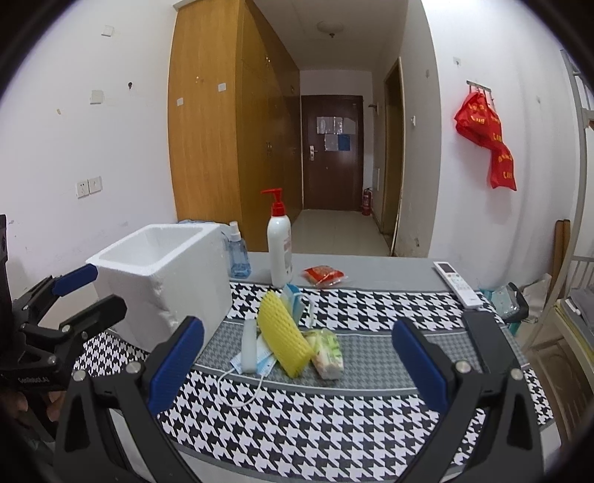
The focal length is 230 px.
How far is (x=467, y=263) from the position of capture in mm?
1255

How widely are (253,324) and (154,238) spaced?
253mm

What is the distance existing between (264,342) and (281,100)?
269.4 centimetres

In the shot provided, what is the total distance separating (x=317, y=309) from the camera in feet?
1.34

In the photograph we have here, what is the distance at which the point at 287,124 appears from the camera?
2598 millimetres

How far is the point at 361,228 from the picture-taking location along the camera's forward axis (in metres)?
3.06

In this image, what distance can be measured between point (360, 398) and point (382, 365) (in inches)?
2.54

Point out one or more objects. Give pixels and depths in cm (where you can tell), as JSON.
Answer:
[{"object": "face mask", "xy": [264, 362], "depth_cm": 29.3}, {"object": "white foam stick", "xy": [249, 346], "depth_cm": 30.7}, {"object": "houndstooth tablecloth", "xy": [334, 427], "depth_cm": 20.0}, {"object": "tissue pack", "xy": [327, 353], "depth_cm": 27.0}, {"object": "yellow foam net sleeve", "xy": [284, 340]}]

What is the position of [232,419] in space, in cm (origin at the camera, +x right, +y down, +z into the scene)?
(-7.7, 19.8, 21.0)

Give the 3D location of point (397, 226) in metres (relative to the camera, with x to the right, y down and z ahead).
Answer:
(0.995, -0.261, 2.114)

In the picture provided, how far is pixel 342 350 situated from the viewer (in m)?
0.31

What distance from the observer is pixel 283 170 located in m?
2.61

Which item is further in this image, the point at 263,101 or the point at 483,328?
the point at 263,101

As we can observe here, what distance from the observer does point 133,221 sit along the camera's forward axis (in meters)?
1.18

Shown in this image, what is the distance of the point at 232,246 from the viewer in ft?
1.60

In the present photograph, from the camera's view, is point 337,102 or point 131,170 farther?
point 337,102

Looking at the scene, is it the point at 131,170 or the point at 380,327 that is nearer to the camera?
the point at 380,327
